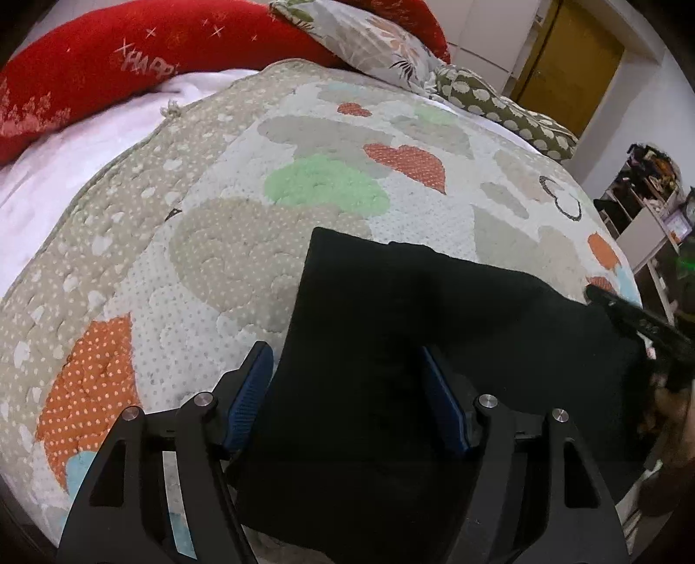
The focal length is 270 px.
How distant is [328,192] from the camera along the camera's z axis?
191 millimetres

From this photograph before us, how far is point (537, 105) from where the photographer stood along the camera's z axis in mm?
1696

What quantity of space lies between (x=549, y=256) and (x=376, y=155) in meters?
0.208

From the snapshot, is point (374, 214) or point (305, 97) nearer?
point (374, 214)

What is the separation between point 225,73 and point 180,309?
0.482 metres

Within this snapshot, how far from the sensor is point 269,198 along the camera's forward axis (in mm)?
176

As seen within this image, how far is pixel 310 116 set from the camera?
268 millimetres

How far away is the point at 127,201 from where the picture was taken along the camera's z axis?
0.480 feet

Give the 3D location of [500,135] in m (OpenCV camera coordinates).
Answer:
(0.340, -0.324, 0.445)

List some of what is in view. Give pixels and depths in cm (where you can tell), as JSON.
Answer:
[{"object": "black pants", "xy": [391, 347]}, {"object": "red pillow", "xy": [109, 65]}, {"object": "heart-patterned quilt", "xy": [243, 269], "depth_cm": 14.0}]

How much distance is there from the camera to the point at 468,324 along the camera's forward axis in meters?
0.139

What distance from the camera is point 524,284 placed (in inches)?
5.86

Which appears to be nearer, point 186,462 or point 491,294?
point 186,462

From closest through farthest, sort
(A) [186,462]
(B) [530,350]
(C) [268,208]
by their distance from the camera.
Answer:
1. (A) [186,462]
2. (B) [530,350]
3. (C) [268,208]

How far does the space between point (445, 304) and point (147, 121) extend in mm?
399

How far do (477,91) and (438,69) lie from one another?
6.48 inches

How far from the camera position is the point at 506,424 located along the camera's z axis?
5.9 centimetres

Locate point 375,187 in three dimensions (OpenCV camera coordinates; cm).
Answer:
(2.5, -7.9, 20.7)
